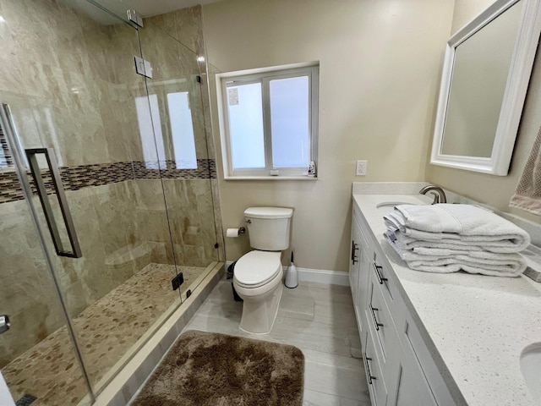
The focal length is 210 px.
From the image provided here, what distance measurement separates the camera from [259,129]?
1.95 metres

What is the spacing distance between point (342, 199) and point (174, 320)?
5.22 ft

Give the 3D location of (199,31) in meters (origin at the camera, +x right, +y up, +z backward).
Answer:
(-0.61, 1.45, -1.82)

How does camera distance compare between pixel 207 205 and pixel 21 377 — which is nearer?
pixel 21 377

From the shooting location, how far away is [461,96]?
1265mm

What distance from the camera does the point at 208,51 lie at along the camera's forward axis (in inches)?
71.9

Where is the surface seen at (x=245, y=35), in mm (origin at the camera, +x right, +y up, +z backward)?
(-199, 1339, -1708)

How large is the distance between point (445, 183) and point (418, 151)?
13.1 inches

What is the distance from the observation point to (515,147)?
92cm

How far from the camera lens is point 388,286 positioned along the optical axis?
786mm

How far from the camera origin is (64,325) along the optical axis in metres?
1.42

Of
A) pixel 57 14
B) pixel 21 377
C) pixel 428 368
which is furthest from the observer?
pixel 57 14

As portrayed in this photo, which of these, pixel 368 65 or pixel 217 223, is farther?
pixel 217 223

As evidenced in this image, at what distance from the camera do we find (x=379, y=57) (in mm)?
1525

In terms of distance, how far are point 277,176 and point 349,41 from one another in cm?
113

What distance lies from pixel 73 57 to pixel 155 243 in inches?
66.4

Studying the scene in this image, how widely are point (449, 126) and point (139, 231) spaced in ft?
9.02

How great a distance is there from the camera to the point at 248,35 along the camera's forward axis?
170 cm

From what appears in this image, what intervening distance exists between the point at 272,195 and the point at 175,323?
123 cm

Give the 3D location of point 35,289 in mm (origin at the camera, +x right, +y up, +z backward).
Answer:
(-1553, -573, -1417)

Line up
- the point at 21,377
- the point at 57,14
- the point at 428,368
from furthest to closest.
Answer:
the point at 57,14 → the point at 21,377 → the point at 428,368

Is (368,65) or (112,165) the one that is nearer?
(368,65)

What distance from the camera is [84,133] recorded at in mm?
1792
